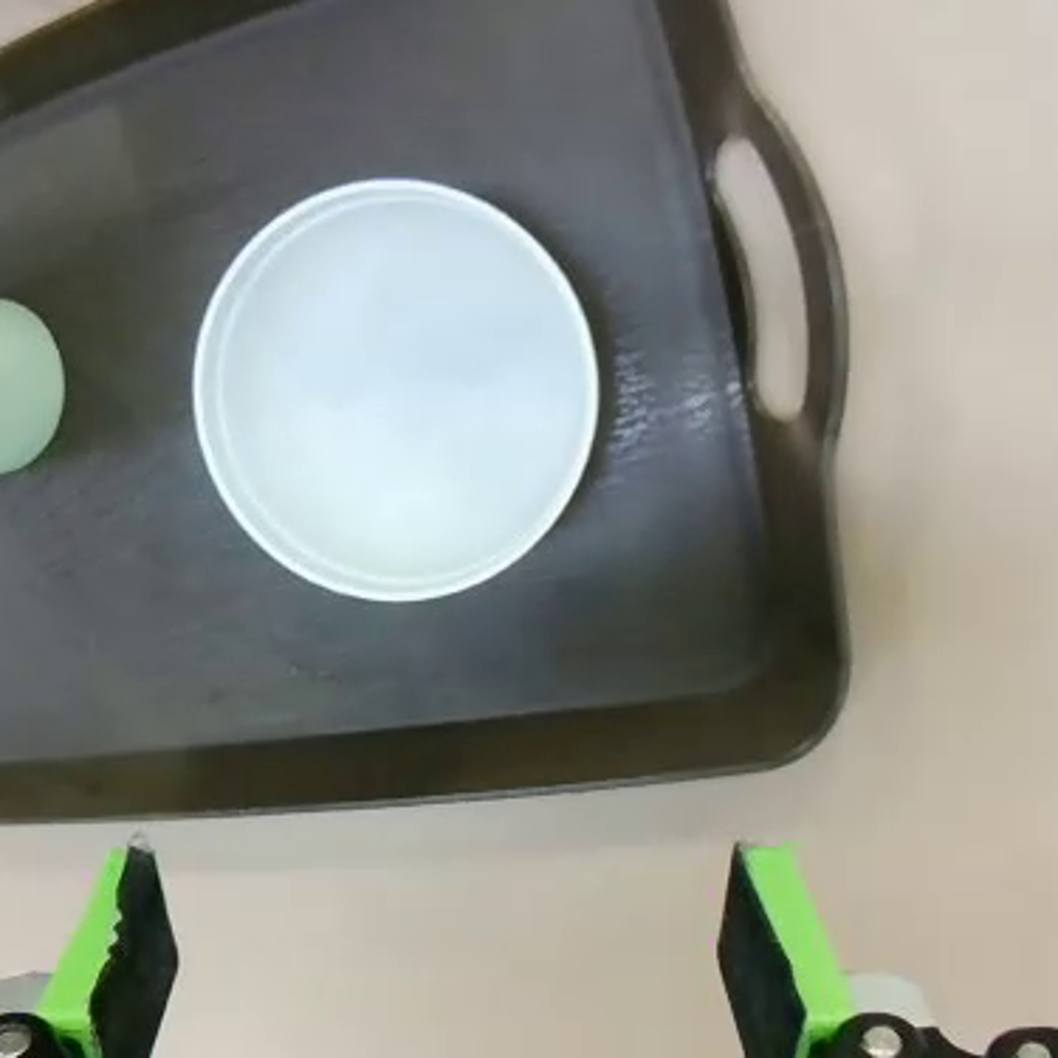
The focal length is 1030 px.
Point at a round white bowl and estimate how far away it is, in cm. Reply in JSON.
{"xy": [399, 393], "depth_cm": 30.7}
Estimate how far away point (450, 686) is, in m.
0.344
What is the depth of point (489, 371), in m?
0.301
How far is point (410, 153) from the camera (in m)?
0.307
